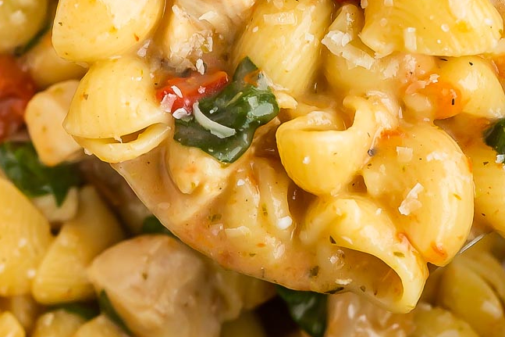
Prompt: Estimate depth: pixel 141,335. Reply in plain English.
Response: Along the camera's viewing axis, pixel 141,335 is 50.6 cm out.

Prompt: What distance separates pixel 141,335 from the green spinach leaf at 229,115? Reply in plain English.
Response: The actual distance between pixel 141,335 and the green spinach leaf at 229,115 is close to 9.0 cm.

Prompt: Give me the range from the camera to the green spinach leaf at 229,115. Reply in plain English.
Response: The image puts the green spinach leaf at 229,115 at a depth of 44.4 cm.

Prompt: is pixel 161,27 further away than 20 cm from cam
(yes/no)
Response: Yes.

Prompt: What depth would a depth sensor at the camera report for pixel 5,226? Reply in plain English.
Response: The range from the camera to pixel 5,226 is 49.9 cm.

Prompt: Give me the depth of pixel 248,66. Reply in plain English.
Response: Pixel 248,66 is at a depth of 44.6 cm.

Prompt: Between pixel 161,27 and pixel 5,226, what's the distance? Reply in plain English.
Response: The distance separating pixel 161,27 and pixel 5,226 is roughly 7.9 cm.

